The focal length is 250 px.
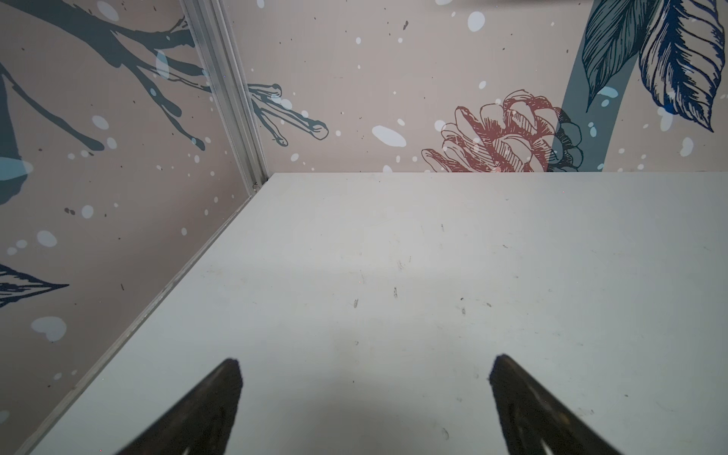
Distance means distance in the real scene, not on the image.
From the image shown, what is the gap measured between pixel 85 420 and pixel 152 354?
4.9 centimetres

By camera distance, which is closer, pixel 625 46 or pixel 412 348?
pixel 412 348

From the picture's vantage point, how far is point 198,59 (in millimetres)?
393

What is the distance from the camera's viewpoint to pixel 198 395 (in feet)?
0.245

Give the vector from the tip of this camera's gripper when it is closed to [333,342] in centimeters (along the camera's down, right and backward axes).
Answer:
(4.4, -2.5, -12.0)

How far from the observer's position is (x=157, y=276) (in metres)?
0.333

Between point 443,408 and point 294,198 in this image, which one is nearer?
point 443,408

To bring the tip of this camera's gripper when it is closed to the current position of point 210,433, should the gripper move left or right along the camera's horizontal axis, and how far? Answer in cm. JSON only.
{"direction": "left", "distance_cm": 4.8}

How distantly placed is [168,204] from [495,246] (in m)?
0.422

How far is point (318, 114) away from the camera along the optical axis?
0.466m

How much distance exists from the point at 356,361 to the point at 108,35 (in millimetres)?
401

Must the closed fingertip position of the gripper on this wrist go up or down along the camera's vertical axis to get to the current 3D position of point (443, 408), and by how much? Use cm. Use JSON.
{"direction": "down", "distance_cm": 6.8}

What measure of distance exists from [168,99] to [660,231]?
0.626 metres

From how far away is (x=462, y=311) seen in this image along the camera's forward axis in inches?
9.06

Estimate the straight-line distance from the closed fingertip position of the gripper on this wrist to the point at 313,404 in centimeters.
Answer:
11.6

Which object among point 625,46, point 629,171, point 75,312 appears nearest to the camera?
point 75,312

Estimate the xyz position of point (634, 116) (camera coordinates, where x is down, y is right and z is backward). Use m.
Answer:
(-0.158, 0.433, -0.406)

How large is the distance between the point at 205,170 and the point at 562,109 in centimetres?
58.4

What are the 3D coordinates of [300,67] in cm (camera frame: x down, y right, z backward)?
(-24.4, -10.4, -43.0)

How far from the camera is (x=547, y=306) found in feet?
0.747

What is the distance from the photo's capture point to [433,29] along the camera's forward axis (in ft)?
1.259

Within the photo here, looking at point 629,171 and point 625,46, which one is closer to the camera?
point 625,46

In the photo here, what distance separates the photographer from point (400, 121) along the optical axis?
453mm

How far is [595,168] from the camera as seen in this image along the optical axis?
0.445 m

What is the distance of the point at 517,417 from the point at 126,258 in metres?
0.388

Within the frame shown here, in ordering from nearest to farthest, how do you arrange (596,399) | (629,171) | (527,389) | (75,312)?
(527,389) < (596,399) < (75,312) < (629,171)

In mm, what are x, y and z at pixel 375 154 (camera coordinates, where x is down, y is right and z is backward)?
(-121, 25, -486)
